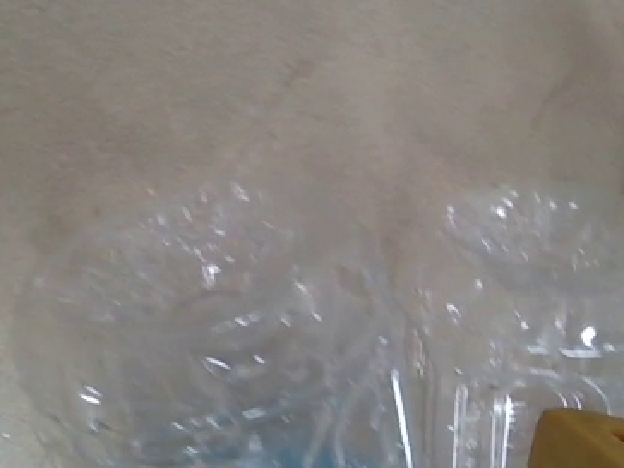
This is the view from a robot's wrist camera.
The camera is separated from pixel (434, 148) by seven inches.
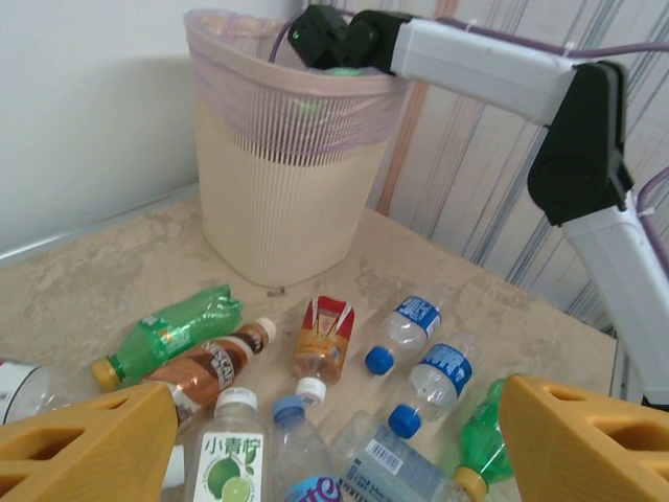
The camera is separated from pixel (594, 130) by thirteen inches.
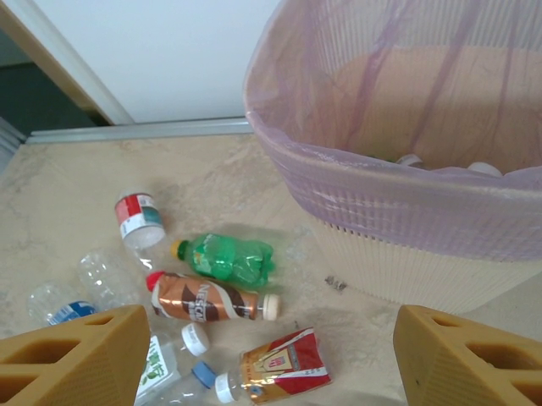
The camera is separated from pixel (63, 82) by twenty-nine inches.
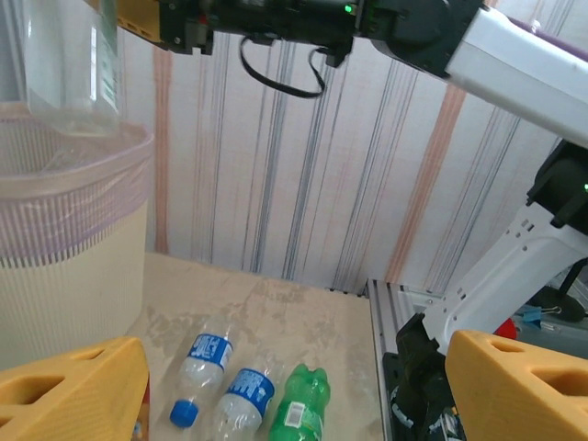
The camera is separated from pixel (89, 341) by eighteen inches.
